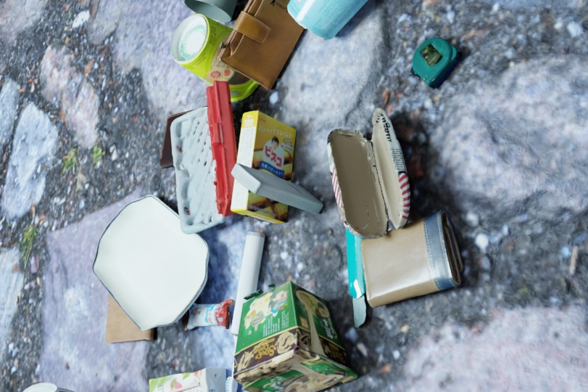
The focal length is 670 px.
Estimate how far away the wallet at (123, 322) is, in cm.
107.4
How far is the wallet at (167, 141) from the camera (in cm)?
109.4
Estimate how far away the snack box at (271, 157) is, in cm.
91.6
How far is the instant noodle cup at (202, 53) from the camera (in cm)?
102.1
